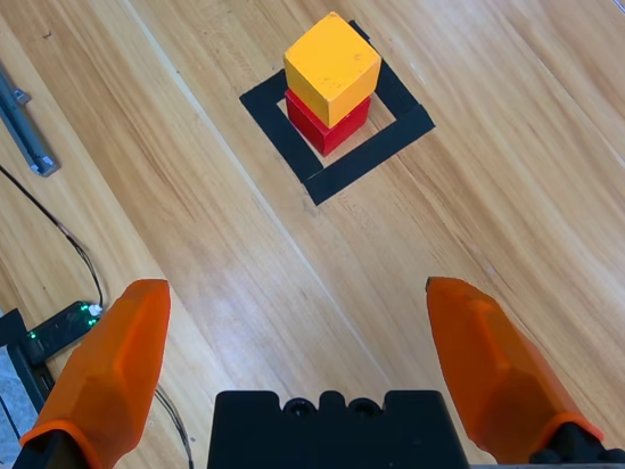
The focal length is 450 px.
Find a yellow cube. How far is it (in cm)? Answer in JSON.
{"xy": [332, 66], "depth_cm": 24.6}
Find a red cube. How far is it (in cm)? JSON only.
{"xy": [325, 139], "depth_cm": 29.2}
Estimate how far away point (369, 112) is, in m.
0.323
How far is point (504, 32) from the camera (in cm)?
31.8
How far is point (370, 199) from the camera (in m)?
0.316
